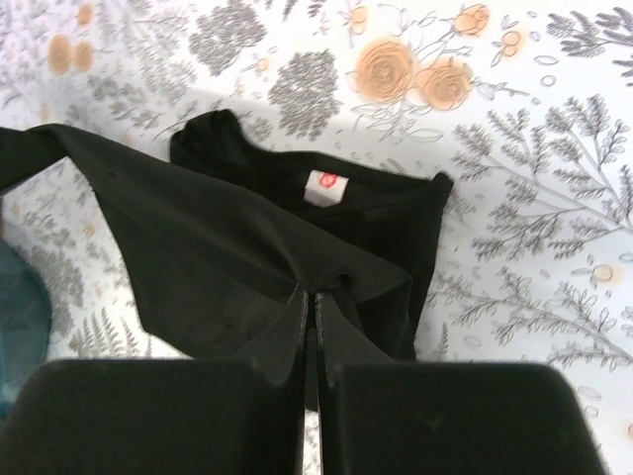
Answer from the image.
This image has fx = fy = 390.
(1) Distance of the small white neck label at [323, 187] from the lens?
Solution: The depth is 28.0 centimeters.
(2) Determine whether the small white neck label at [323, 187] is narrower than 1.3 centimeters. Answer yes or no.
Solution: no
